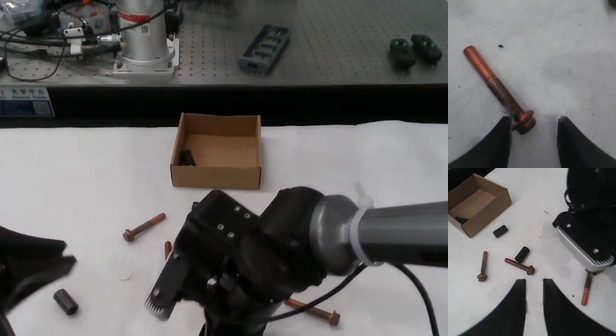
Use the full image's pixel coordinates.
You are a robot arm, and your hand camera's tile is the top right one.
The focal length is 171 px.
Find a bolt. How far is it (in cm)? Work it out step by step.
Pixel: (496, 87)
Edges: (478, 50), (529, 130)
Apparent size = √((529 - 478)² + (130 - 50)²) = 95 px
Actual size ≈ 7.1 cm
Depth = focal length × actual size / apparent size = 171 × 7.1 / 95 = 12.8 cm
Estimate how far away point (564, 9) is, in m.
0.129
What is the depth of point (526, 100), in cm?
13.6
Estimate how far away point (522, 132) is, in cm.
12.7
